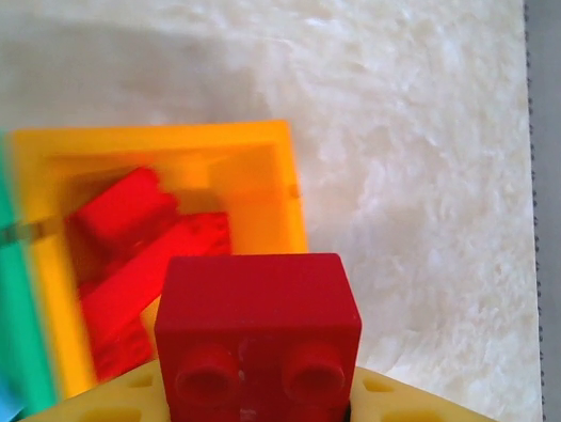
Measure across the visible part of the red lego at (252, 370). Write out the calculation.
Real size ≈ 2.9 cm
Opposite edges: (162, 370), (353, 370)
Apparent size = 353 − 162 = 191 px
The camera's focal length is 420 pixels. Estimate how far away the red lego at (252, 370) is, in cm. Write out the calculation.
Depth = focal length × real size / apparent size = 420 × 2.9 / 191 = 6.4 cm
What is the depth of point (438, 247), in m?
0.39
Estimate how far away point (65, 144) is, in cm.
15.1
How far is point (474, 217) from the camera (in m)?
0.42
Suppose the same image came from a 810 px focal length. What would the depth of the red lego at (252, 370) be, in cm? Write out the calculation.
Depth = focal length × real size / apparent size = 810 × 2.9 / 191 = 12.3 cm
